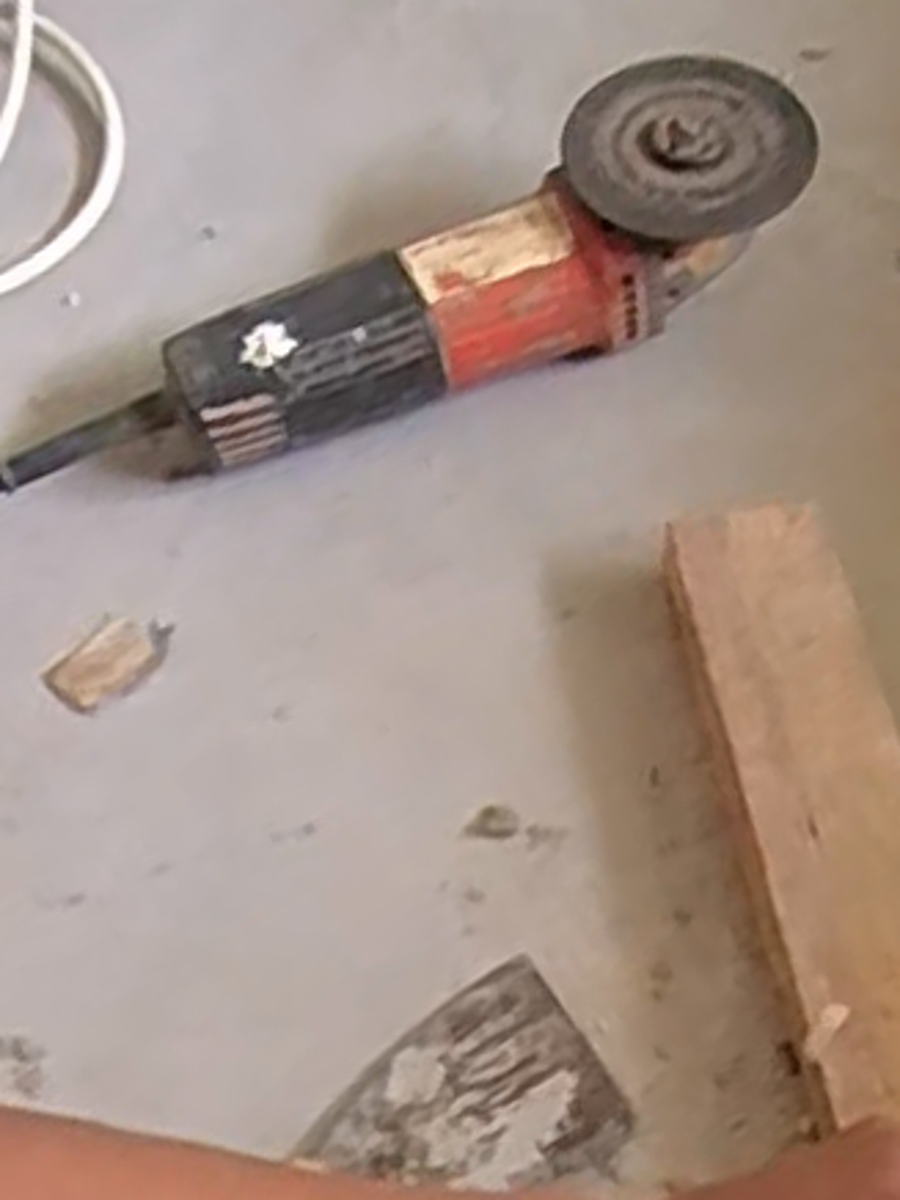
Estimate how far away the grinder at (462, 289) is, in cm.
67.7
